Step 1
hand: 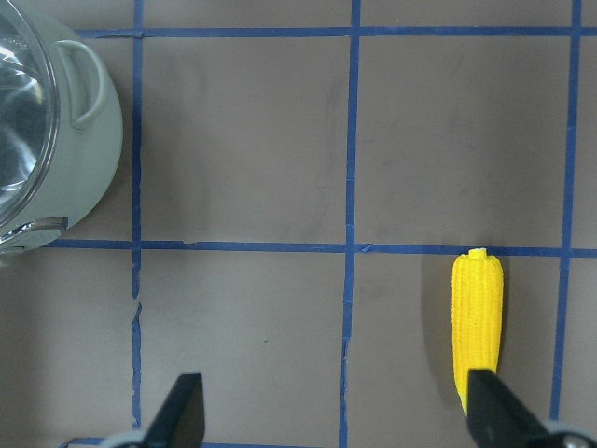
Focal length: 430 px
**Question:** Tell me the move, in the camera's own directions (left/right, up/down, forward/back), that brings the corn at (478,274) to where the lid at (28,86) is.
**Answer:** Left 0.450 meters; up 0.188 meters; back 0.012 meters.

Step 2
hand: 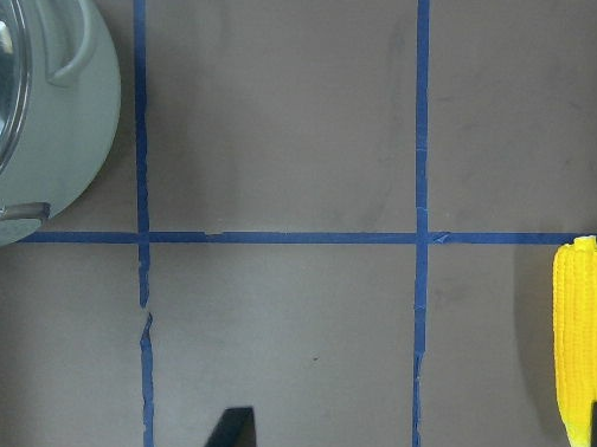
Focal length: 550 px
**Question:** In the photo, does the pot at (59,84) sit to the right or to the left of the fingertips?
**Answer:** Left.

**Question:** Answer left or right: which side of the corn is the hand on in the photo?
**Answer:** Left.

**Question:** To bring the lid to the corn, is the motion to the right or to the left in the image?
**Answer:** Right.

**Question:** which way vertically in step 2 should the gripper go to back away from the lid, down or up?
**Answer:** Down.

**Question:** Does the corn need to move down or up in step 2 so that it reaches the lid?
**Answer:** Up.

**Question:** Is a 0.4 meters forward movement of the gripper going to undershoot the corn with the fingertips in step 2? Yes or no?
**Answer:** No.

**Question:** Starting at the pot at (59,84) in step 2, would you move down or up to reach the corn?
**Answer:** Down.

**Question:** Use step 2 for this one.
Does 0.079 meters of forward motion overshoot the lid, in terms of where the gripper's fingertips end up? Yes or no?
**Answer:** No.

